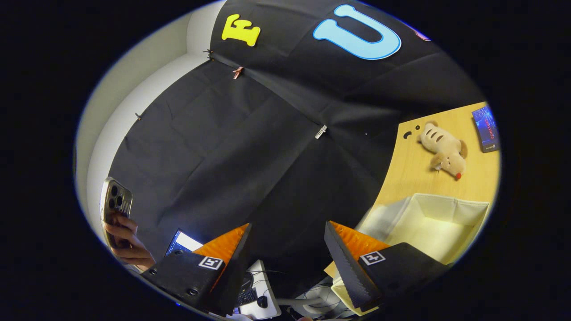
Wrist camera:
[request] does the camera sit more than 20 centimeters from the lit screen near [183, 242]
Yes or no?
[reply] Yes.
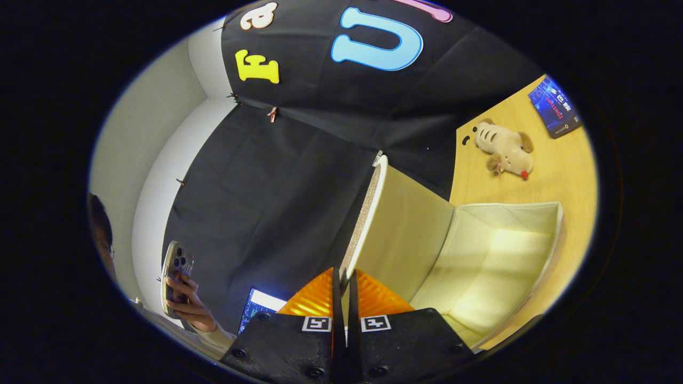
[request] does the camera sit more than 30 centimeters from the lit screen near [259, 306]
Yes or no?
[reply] Yes.
